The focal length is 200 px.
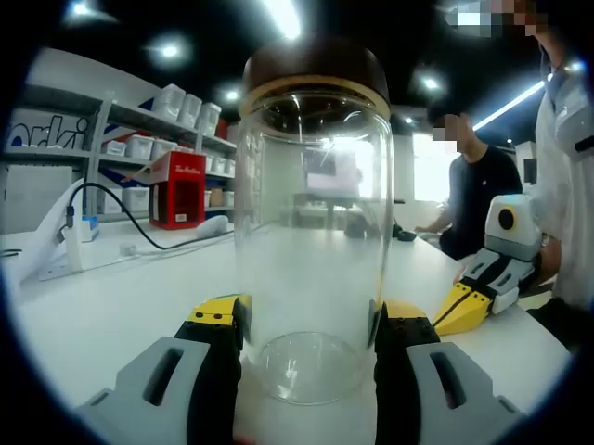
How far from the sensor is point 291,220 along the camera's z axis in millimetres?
69

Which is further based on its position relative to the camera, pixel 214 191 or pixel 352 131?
pixel 214 191

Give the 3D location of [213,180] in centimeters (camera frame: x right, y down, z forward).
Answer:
(-127.8, -56.6, 259.1)

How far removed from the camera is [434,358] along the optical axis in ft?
0.159

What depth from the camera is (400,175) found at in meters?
3.922

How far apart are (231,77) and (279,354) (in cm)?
336.2

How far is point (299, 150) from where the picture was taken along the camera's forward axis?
2.67 inches

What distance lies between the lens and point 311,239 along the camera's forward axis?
69mm

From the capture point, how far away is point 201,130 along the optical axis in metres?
2.106

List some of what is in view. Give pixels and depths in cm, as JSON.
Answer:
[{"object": "jar", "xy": [314, 251], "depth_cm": 6.9}]

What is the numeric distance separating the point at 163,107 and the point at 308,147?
227.7 centimetres

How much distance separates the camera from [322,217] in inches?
2.71

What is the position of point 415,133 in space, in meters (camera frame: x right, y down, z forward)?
(2.622, -2.031, 3.758)

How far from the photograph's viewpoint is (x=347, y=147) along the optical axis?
6.8cm

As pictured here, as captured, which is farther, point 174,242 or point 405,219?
point 405,219

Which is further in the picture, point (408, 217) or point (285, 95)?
point (408, 217)

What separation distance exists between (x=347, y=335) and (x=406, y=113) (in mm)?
4916

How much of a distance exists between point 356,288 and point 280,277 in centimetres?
3.0
